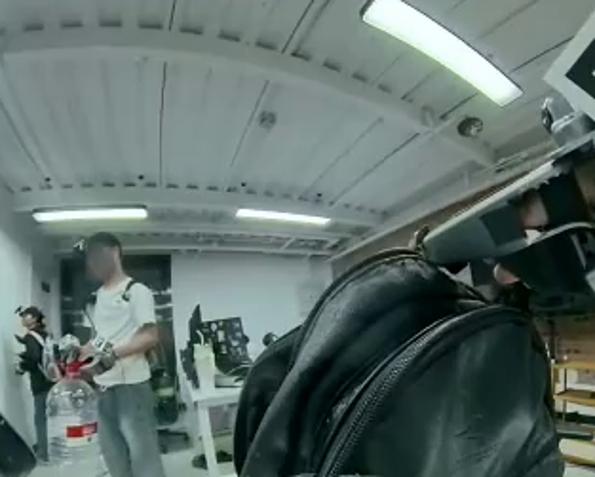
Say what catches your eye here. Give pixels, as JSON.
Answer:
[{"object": "bag", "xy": [455, 384]}, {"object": "zipper track", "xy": [367, 398]}]

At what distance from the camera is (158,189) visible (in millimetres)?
3355

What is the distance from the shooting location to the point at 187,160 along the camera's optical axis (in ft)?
9.857

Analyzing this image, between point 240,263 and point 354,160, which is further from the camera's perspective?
point 240,263

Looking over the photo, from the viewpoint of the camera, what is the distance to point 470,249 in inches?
6.36

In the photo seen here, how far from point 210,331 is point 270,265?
327.1 centimetres

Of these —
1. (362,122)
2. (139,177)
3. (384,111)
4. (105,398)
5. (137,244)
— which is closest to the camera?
(105,398)

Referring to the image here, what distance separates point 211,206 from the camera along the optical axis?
3.560 m

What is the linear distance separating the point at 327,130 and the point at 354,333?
284.3 cm

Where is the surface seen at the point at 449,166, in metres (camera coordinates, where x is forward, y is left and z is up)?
(3.230, -1.726, 0.927)

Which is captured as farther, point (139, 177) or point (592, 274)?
point (139, 177)

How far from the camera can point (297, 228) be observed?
4.613 metres

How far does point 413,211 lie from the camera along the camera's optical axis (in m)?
3.917

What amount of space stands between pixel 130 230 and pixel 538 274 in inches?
174.82

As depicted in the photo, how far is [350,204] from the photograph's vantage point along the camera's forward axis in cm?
430.8

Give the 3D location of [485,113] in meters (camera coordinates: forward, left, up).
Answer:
(2.376, -1.628, 1.247)

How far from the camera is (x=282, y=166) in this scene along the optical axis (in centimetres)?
331.3

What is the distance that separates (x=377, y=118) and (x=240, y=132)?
1.206 metres
